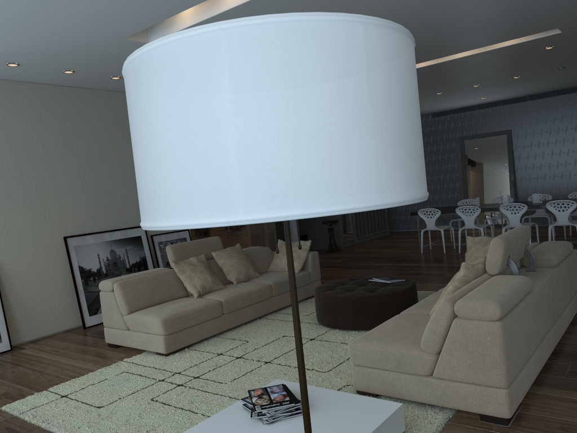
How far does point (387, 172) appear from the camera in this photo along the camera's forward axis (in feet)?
3.20

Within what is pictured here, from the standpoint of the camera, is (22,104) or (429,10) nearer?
(429,10)

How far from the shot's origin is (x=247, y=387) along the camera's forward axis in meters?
3.65

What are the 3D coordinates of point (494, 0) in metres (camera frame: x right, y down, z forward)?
(1.95, -2.04, 4.73)

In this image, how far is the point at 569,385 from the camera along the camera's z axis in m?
3.16

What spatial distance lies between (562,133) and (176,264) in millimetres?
9502

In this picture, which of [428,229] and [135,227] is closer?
[135,227]

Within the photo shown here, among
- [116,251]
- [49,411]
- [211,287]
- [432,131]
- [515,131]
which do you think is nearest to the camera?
[49,411]

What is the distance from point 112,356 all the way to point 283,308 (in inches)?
79.1

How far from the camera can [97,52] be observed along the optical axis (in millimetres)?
5033

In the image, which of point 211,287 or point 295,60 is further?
point 211,287

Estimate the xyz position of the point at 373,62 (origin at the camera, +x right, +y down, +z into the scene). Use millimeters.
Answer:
(164, -296, 958)

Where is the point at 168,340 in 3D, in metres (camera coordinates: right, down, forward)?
(-1.10, 1.14, 4.57)

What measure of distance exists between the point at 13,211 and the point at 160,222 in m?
5.47

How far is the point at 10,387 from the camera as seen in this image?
13.9 ft

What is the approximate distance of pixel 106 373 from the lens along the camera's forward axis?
427cm

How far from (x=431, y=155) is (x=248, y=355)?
32.4 ft

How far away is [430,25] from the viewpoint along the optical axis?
17.4ft

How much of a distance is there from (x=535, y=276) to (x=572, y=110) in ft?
29.0

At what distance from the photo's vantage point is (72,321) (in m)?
6.15

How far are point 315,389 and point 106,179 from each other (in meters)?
4.65

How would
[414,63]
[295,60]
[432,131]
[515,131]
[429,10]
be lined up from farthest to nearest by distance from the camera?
[432,131]
[515,131]
[429,10]
[414,63]
[295,60]

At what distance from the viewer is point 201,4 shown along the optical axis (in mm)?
4449
